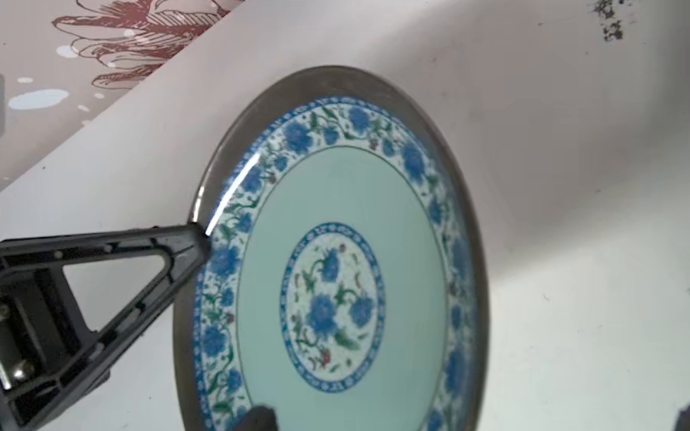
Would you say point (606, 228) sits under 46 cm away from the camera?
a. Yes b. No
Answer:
a. Yes
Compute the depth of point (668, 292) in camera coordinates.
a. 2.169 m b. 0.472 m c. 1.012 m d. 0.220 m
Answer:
d. 0.220 m
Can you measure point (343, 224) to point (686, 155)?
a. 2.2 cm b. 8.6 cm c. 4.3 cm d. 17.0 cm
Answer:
d. 17.0 cm
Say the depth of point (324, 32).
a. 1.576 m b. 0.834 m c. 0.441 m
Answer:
c. 0.441 m
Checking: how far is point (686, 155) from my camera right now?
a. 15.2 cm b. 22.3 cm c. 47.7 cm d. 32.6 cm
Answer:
b. 22.3 cm
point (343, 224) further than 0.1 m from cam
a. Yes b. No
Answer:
a. Yes
